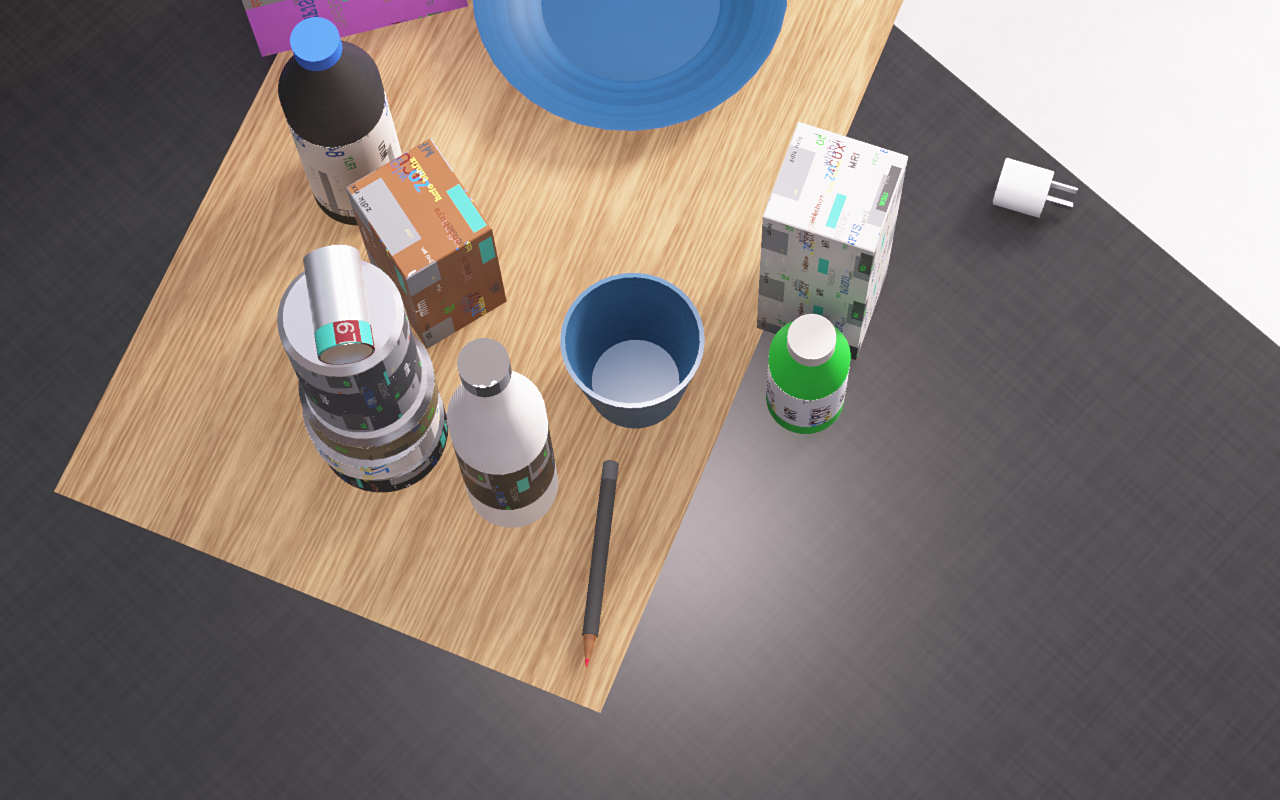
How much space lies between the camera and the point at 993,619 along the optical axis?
160.9 centimetres

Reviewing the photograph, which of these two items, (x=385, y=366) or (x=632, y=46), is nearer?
(x=385, y=366)

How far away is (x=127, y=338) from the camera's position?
1687 mm

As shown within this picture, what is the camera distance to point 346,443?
1551 mm

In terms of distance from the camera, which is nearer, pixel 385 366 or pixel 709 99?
pixel 385 366

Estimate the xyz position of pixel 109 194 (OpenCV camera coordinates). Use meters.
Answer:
(-0.364, -0.141, 1.723)

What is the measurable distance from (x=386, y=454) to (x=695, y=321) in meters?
0.21

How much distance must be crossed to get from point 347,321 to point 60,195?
39.3cm

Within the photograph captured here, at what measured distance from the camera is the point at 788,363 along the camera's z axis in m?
1.57

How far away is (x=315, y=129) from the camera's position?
5.156ft

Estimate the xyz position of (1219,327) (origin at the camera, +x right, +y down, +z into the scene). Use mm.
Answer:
(386, -48, 1671)

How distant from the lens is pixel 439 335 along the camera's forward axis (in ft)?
5.48

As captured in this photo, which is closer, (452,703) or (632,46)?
(452,703)

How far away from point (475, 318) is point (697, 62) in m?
0.24

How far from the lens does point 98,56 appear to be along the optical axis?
1758mm

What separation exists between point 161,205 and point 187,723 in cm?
36.2

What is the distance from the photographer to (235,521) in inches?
64.67
